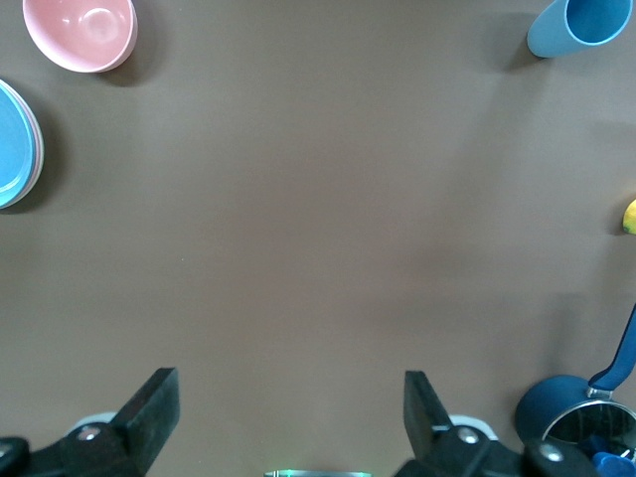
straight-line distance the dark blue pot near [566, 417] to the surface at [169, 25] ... 825 mm
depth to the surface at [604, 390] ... 587 mm
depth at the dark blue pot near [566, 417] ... 585 mm
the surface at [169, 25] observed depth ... 535 mm
